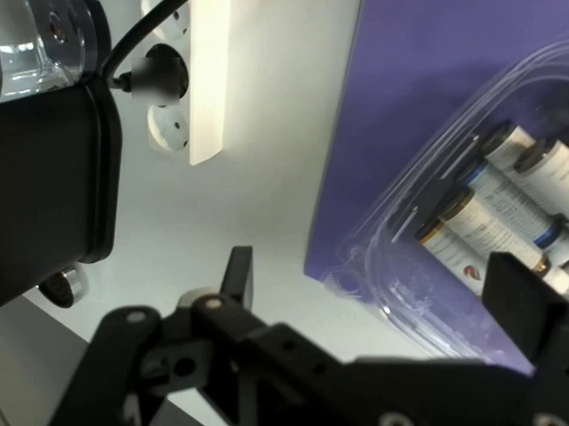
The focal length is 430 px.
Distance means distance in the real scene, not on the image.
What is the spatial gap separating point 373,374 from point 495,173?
0.638 feet

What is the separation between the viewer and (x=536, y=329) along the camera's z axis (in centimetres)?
12.8

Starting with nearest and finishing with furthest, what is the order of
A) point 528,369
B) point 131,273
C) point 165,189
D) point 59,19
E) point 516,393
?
1. point 516,393
2. point 528,369
3. point 59,19
4. point 165,189
5. point 131,273

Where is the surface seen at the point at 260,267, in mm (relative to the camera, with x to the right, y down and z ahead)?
(-23, 52, 415)

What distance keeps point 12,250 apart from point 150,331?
391 millimetres

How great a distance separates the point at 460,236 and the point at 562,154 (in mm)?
71

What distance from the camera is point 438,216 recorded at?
263 mm

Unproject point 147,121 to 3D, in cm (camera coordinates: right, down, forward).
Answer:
(-10.8, -7.2, 34.6)

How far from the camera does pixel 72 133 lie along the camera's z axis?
39.8 cm

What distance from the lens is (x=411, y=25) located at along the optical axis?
0.836 ft

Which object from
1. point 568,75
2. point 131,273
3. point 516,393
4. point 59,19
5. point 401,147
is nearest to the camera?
point 516,393

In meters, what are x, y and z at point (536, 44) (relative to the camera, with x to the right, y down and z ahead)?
(0.133, -0.089, 0.229)

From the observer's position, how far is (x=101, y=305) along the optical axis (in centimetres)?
60.8

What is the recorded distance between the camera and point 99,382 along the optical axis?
87 millimetres

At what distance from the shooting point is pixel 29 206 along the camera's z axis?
0.406 meters

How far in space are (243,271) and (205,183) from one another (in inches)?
10.88

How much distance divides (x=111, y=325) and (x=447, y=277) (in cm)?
24.7

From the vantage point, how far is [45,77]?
1.217 feet

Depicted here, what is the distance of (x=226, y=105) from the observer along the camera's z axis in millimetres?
349

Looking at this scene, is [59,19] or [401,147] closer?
[401,147]

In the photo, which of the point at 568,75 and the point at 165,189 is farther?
the point at 165,189

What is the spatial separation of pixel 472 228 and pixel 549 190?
0.145ft

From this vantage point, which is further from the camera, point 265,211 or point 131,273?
point 131,273
